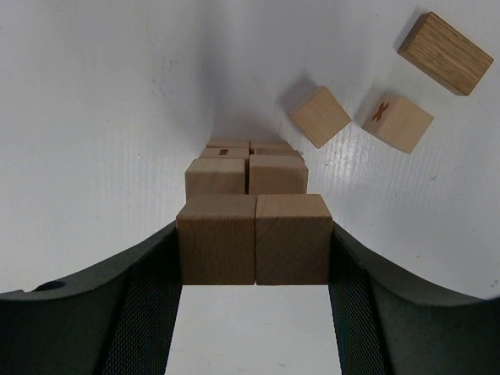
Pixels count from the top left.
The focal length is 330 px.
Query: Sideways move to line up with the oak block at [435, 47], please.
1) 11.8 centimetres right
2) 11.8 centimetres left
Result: 1
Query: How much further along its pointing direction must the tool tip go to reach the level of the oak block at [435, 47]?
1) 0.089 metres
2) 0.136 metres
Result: 2
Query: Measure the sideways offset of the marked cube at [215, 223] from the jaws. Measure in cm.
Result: 1.5 centimetres left.
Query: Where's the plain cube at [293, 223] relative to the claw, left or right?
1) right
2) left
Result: 1
